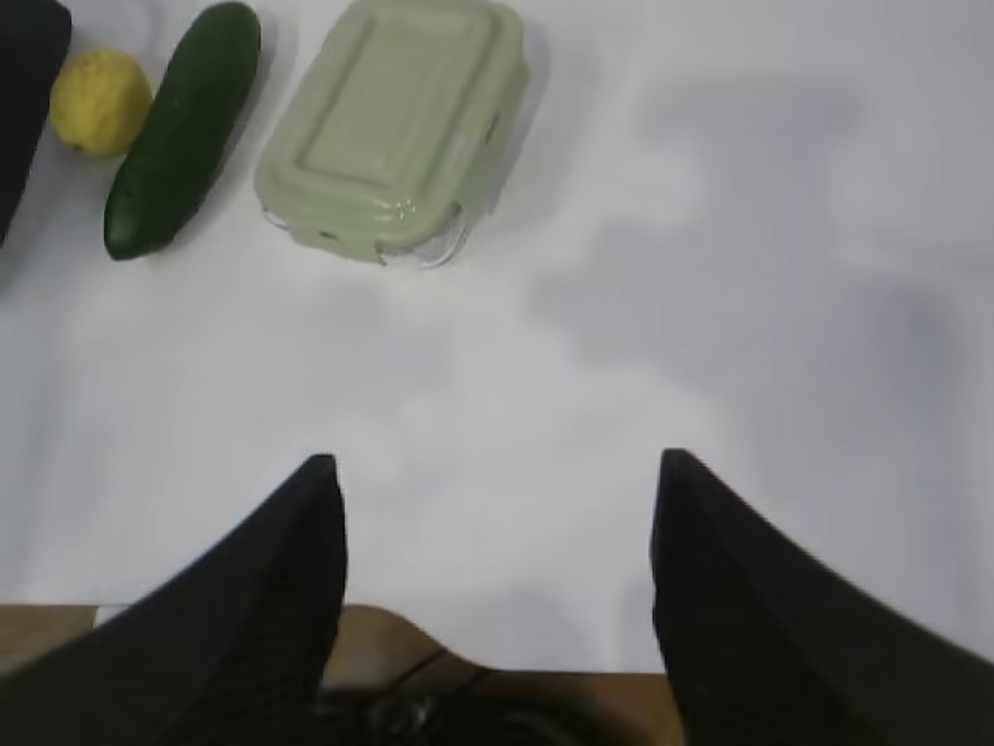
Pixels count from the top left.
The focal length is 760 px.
Q: If this image were displayed normally, would the lemon show up on the right or left half?
A: left
Q: Which thirds line could the lemon reach without crossing the centre of the frame: right or left?
A: left
